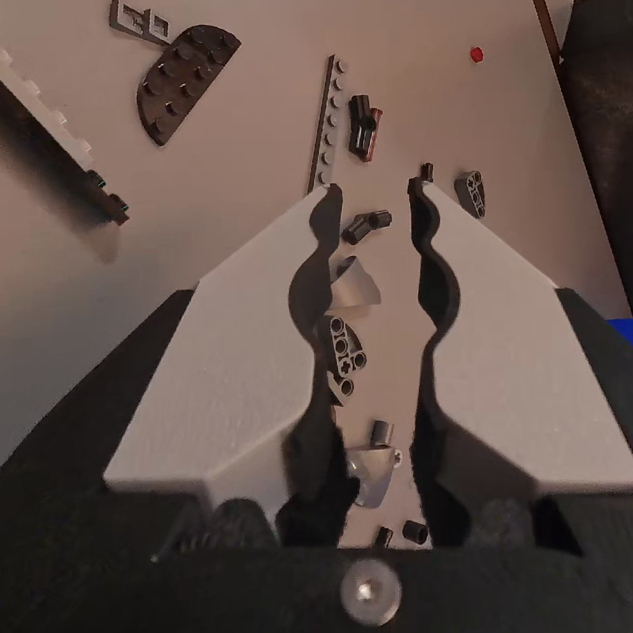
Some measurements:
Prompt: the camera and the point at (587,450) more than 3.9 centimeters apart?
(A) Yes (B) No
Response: A

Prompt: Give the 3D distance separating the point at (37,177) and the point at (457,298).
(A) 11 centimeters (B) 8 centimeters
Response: A

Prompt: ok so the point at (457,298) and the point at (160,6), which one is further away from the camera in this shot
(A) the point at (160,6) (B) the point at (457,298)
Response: A

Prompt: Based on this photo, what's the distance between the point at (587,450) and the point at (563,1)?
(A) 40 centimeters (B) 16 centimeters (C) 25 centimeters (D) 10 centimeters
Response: A

